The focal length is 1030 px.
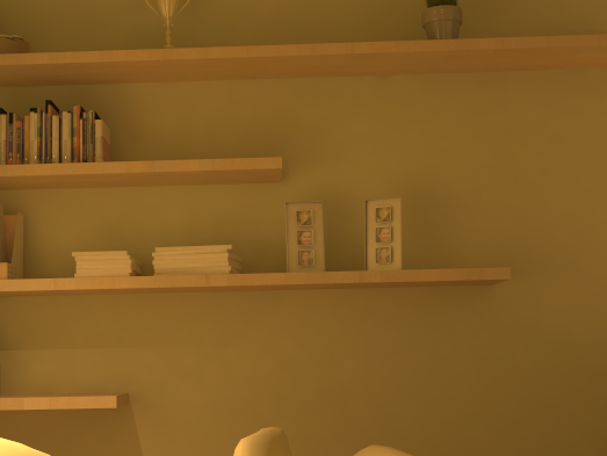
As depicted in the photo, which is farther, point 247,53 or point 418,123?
point 418,123

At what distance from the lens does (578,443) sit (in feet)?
12.4

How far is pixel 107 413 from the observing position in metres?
3.72

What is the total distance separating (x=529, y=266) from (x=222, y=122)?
1.25 m

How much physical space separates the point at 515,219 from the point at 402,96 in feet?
2.03

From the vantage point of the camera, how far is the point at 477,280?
3534 millimetres

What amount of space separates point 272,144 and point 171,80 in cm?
45

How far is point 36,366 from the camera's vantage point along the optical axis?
3731 millimetres

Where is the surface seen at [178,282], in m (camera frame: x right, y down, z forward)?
(-0.43, 0.19, 3.49)

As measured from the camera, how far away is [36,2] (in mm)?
3898

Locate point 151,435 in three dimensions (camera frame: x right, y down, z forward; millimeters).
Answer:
(-551, 752, 3715)

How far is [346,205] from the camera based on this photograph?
384 cm

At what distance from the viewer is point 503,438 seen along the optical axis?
12.3 ft

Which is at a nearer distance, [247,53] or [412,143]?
[247,53]

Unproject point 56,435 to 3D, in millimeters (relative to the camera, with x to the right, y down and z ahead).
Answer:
(-898, 756, 3703)

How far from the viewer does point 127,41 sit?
3.89 meters

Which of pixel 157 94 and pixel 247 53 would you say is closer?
pixel 247 53

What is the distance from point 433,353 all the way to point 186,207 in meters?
1.05

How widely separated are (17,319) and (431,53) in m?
1.78

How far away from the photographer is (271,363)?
12.3ft

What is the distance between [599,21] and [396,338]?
4.67 feet
